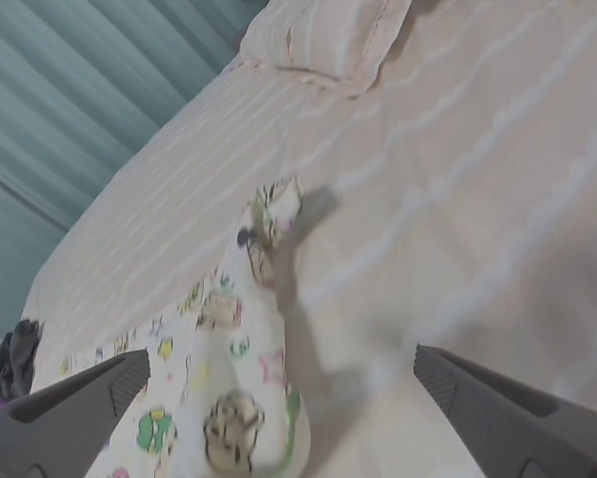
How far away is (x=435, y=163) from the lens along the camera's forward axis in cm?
21.4

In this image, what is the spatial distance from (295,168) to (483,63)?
0.241 meters

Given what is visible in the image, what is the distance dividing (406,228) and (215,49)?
4.742 feet

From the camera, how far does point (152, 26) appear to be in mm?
982

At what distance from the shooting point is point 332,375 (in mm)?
176

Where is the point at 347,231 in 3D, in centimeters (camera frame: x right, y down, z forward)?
(4.1, -0.6, 23.0)

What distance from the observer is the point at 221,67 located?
1.245 meters

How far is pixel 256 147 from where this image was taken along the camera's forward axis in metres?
0.401

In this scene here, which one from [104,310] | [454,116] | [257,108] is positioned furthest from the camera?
[257,108]

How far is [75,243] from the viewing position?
0.861 meters

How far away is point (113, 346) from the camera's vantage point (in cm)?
32.5

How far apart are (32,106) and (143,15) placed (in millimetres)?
709

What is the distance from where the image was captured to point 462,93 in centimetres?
23.5

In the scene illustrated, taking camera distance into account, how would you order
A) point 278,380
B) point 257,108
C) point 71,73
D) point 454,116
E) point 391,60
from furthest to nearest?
1. point 71,73
2. point 257,108
3. point 391,60
4. point 454,116
5. point 278,380

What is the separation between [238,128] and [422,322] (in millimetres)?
454

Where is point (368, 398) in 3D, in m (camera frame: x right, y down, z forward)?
(0.043, 0.096, 0.155)

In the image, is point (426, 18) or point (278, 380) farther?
point (426, 18)

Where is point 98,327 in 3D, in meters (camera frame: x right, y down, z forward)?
(-0.330, 0.155, 0.391)

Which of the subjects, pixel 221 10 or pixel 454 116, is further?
pixel 221 10

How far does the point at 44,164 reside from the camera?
109.9cm

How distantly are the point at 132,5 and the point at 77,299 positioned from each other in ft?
4.186

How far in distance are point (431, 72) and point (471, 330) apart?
0.919ft

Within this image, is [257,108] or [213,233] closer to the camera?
[213,233]
